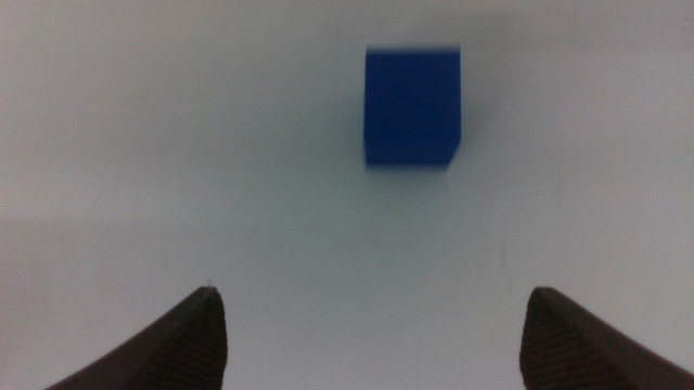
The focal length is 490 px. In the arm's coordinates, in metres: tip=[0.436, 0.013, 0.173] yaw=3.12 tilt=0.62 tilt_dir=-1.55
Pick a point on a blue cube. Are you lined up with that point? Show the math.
Blue cube: pixel (412, 104)
Spot straight below the gripper: (367, 333)
Error right in the picture ≈ 0.025 m
Error up in the picture ≈ 0.114 m
Picture right, in the arm's axes = (cos(yaw), sin(yaw)) = (cos(3.12), sin(3.12)) = (-1.000, 0.022)
Picture up, in the arm's axes = (-sin(yaw), cos(yaw)) = (-0.022, -1.000)
Move = error right · picture right + error up · picture up = 0.025 · (-1.000, 0.022) + 0.114 · (-0.022, -1.000) = (-0.028, -0.113) m
Goal = tip + move = (0.436, 0.013) + (-0.028, -0.113) = (0.408, -0.100) m
Distance to move = √((-0.028)² + (-0.113)²) = 0.116 m
Lined up (within 0.02 m)? 0.116 ≥ 0.02, so no
